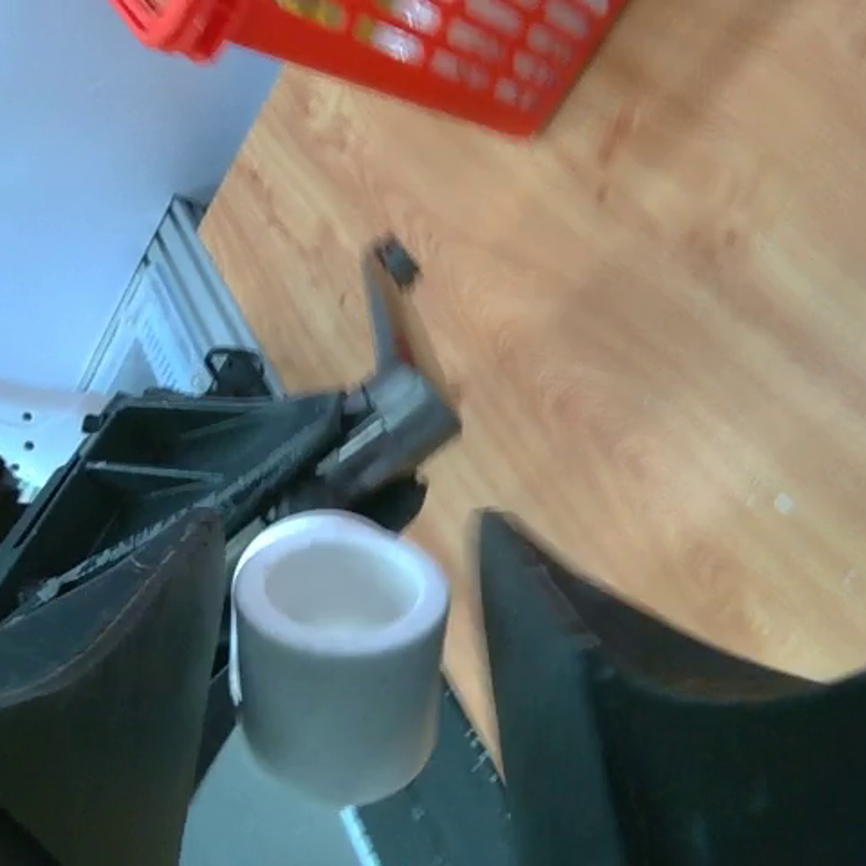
distance left right from fingers to the elbow seen at (338, 652)? Tell me briefly.

Looks like 4 mm right.

How much distance separates the camera from the elbow seen at (338, 652)? Tell me briefly.

Roughly 133 mm from the viewpoint.

Measured only along the gripper's pointing direction, how far away from the fingertips is the faucet seen at (397, 421)? Tell me briefly.

The faucet seen at (397, 421) is 43 mm ahead.

Sideways move to line up with the faucet seen at (397, 421), please. Tell me briefly.

17 mm right to line up with the faucet seen at (397, 421).

